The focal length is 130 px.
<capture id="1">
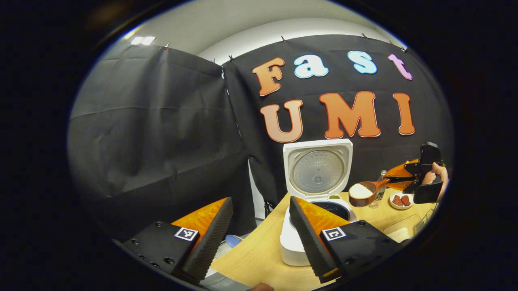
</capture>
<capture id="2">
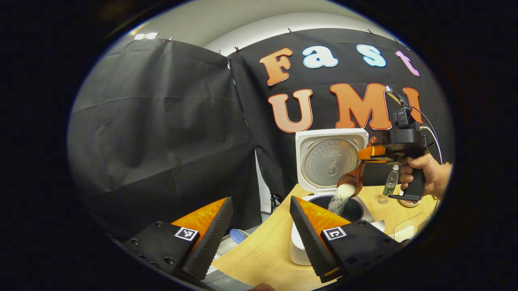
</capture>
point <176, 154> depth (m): 0.533
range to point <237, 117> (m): 0.971
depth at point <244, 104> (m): 1.017
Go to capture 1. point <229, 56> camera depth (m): 1.004
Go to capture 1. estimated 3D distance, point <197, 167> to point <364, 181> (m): 1.029
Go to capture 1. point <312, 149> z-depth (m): 0.386
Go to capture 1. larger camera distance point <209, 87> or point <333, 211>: point <209, 87>
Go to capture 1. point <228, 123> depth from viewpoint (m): 0.998
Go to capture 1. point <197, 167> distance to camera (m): 0.669
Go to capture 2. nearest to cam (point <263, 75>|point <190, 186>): point <190, 186>
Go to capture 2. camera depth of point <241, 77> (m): 0.972
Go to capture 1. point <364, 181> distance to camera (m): 0.589
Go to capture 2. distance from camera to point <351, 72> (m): 0.477
